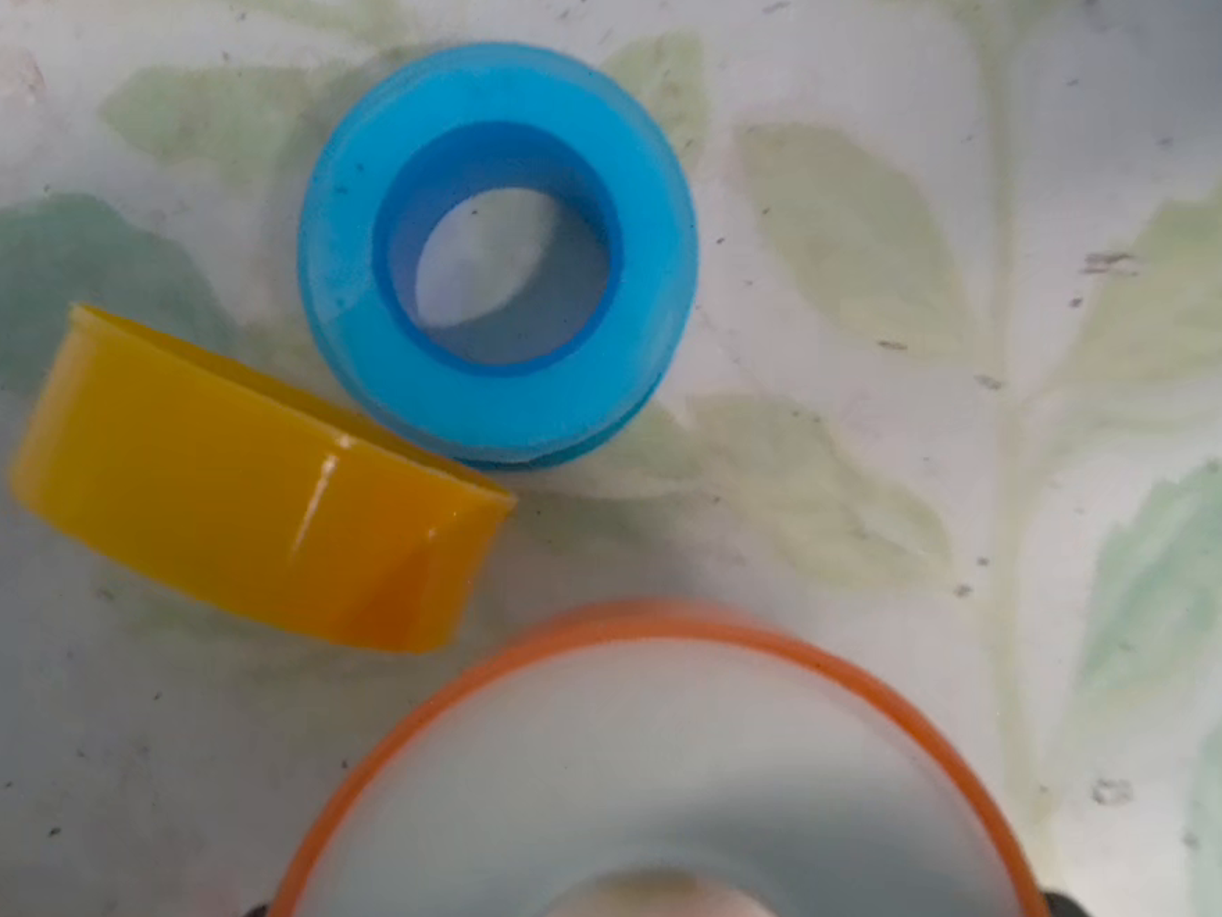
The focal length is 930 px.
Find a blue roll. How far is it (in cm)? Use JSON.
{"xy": [495, 117], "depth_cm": 12.7}
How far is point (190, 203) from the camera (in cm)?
14.6
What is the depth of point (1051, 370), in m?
0.151
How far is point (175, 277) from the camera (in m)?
0.145
